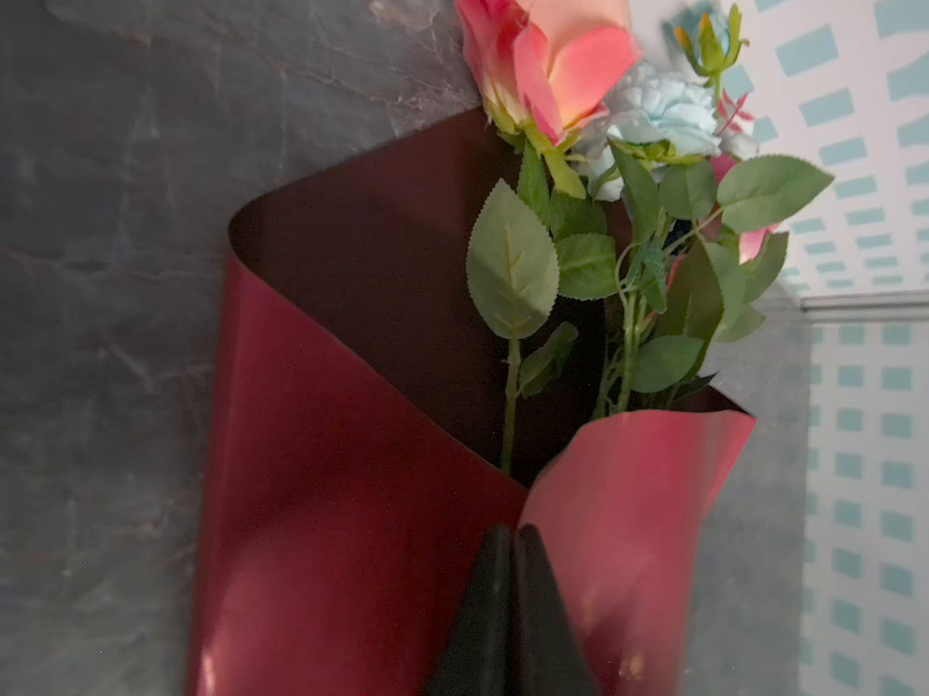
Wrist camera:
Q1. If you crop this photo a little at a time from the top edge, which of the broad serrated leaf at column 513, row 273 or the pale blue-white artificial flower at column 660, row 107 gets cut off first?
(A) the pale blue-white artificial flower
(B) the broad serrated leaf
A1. (A)

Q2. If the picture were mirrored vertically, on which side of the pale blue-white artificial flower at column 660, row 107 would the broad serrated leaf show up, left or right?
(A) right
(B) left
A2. (B)

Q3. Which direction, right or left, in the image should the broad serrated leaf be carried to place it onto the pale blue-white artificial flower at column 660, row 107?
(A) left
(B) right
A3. (B)

